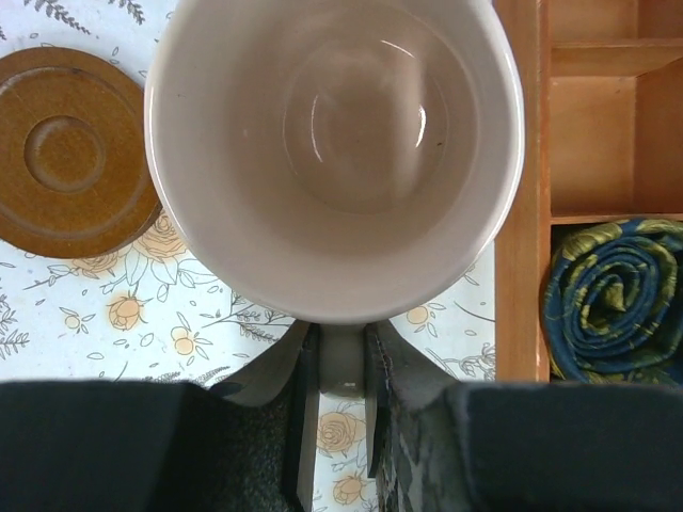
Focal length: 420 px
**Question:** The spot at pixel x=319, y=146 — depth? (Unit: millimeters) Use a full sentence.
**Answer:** In this image, the depth of the spot at pixel x=319, y=146 is roughly 142 millimeters.

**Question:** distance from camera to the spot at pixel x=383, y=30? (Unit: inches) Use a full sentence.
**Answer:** The depth of the spot at pixel x=383, y=30 is 4.8 inches.

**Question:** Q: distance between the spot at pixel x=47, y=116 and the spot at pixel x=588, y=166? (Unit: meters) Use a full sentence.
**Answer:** The segment joining the spot at pixel x=47, y=116 and the spot at pixel x=588, y=166 has a length of 0.304 meters.

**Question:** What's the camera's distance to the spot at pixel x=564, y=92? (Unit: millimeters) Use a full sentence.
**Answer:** From where the picture was taken, the spot at pixel x=564, y=92 is about 242 millimeters away.

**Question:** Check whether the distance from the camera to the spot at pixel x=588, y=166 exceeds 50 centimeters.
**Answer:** nope

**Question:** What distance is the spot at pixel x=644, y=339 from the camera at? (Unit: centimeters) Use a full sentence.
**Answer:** In this image, the depth of the spot at pixel x=644, y=339 is roughly 21.8 centimeters.

